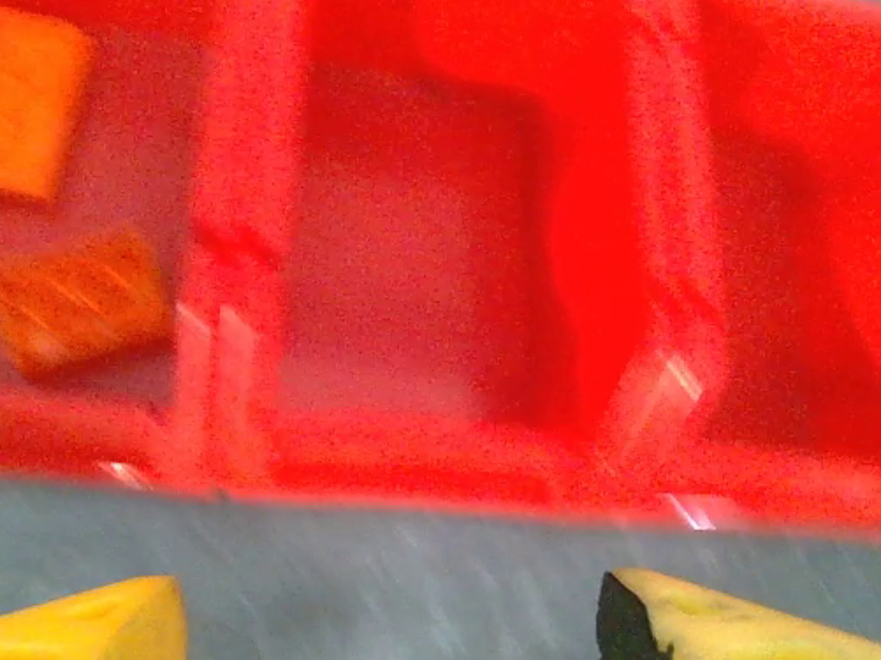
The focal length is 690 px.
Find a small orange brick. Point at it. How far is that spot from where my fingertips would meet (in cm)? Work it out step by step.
Where the fingertips would meet: at (385, 608), depth ≈ 9.4 cm
Small orange brick: at (87, 301), depth ≈ 21.2 cm
Forward = object depth - fingertip depth = 21.2 - 9.4 = 11.8 cm
Right of the fingertips ≈ -9.0 cm
Down from the fingertips ≈ -5.0 cm
Total distance = sqrt(forward^2 + right^2 + down^2) = sqrt(11.8^2 + (-9.0)^2 + (-5.0)^2) = 15.7 cm
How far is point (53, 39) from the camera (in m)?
0.24
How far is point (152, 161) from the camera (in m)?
0.25
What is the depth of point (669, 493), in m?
0.22
